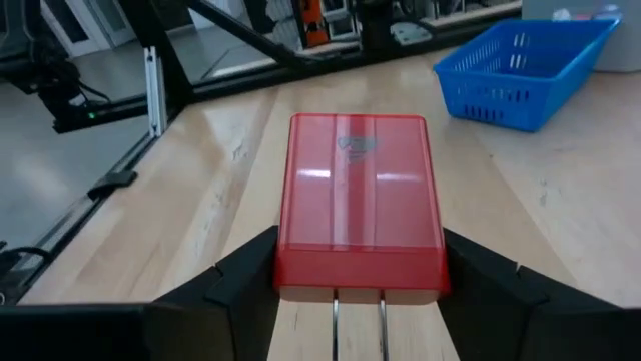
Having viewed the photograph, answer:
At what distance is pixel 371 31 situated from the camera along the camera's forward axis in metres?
0.513

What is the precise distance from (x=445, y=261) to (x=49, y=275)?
0.356 meters

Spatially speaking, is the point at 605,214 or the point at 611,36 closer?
the point at 605,214

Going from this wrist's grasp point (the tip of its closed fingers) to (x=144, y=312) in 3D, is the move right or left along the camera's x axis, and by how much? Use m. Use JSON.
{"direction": "left", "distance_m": 0.031}

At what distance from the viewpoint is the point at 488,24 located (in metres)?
0.505

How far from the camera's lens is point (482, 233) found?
0.221m

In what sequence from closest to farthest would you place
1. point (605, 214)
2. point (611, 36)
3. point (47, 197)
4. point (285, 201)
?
point (285, 201) < point (605, 214) < point (611, 36) < point (47, 197)

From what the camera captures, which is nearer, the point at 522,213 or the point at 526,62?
the point at 522,213

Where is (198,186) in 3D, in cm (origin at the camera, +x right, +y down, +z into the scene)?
(-13.6, 0.5, 35.6)

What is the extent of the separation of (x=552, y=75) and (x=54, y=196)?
2.761m

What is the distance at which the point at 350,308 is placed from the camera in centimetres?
19.9

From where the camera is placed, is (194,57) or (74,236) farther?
(194,57)

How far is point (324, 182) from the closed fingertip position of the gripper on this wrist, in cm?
2.7

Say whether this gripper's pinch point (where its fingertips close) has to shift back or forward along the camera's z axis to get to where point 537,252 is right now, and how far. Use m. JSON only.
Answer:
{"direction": "forward", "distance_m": 0.091}

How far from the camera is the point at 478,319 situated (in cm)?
7.4

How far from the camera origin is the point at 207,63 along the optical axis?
3476mm

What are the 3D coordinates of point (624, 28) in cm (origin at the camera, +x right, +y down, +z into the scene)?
(29.5, -15.0, 31.4)

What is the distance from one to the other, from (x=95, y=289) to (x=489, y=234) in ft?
1.008

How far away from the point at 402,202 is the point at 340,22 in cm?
230.3

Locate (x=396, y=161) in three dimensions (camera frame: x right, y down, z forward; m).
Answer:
(0.022, -0.006, 0.095)

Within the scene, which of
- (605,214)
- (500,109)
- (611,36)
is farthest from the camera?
(611,36)

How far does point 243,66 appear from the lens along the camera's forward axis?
648 mm

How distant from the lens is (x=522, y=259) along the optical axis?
0.199m

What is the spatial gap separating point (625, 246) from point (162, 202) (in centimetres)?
38.5

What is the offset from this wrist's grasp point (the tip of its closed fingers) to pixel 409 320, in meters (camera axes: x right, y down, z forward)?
(0.039, 0.061, 0.076)

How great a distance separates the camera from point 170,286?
247 millimetres

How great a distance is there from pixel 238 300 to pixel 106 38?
20.170ft
